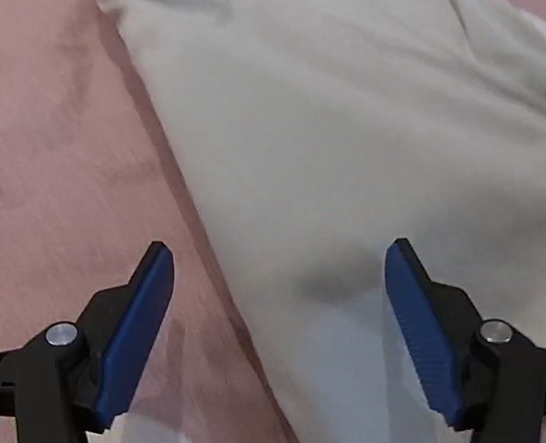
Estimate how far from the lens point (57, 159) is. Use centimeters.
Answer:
~15.4 cm
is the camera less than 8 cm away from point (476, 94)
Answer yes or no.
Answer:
no
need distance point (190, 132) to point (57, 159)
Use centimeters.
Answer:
~5.5 cm
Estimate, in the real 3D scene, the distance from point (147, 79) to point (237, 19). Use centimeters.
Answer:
~6.4 cm
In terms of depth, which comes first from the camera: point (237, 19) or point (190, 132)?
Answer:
point (190, 132)
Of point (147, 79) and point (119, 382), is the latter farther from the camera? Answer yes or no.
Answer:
no
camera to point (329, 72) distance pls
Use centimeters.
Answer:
~19.2 cm
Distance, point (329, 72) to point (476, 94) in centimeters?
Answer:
~7.6 cm
